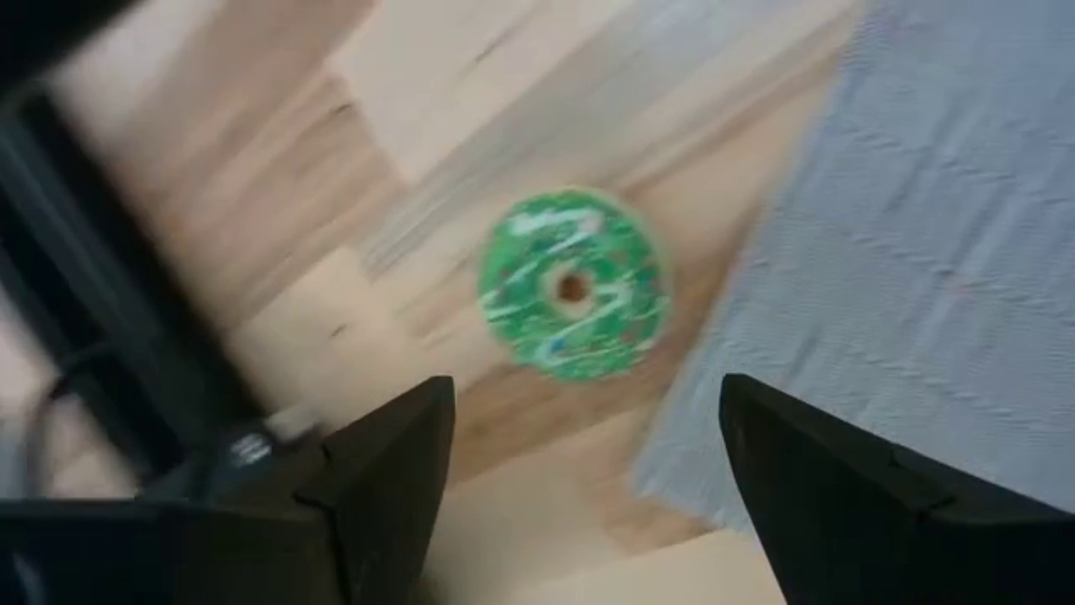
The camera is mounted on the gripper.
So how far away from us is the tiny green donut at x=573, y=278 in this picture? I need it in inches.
5.4
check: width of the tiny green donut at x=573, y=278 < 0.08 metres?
Yes
